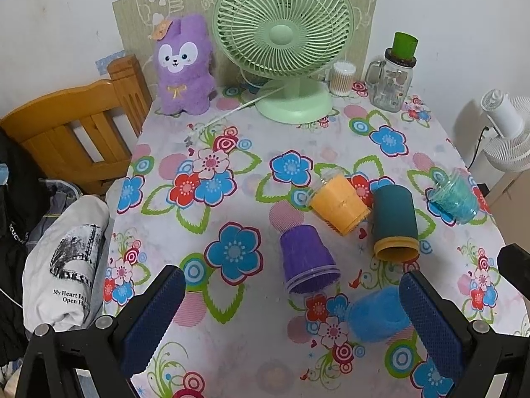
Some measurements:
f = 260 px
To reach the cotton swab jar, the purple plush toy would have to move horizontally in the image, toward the right.
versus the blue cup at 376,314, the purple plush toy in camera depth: farther
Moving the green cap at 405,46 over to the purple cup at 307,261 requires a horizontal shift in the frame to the left.
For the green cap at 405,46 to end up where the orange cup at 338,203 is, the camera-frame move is 17.3 cm left, 31.9 cm down and 8.6 cm back.
